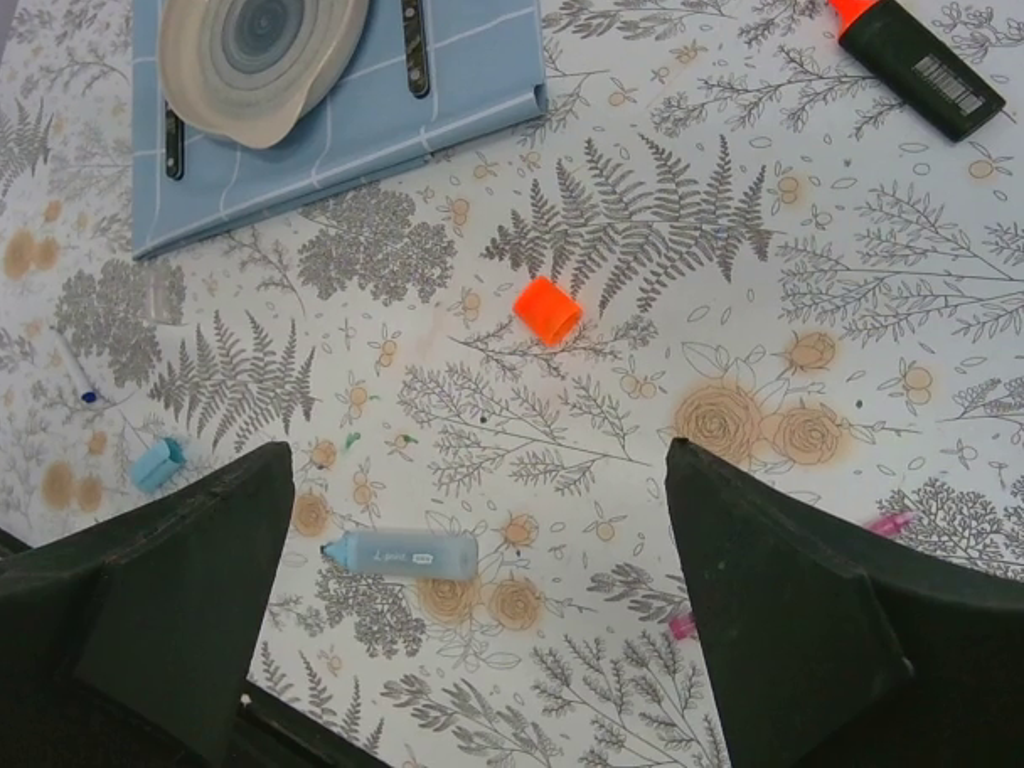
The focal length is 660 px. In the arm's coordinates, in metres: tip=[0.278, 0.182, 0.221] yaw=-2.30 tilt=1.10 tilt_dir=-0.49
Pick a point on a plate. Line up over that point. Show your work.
Plate: pixel (263, 36)
Spot straight below the gripper: (659, 473)
Offset right in the image ≈ -0.263 m
Offset up in the image ≈ 0.312 m
Image right, in the arm's axes = (cos(yaw), sin(yaw)) = (cos(-2.30), sin(-2.30)) = (-0.666, -0.746)
Image up, in the arm's axes = (-sin(yaw), cos(yaw)) = (0.746, -0.666)
Move = offset right · image right + offset up · image up = -0.263 · (-0.666, -0.746) + 0.312 · (0.746, -0.666) = (0.408, -0.012) m
Goal = tip + move = (0.278, 0.182) + (0.408, -0.012) = (0.686, 0.170) m
Distance to move = √(0.408² + (-0.012)²) = 0.408 m
Lined up before the move (within 0.02 m)? 0.408 ≥ 0.02, so no
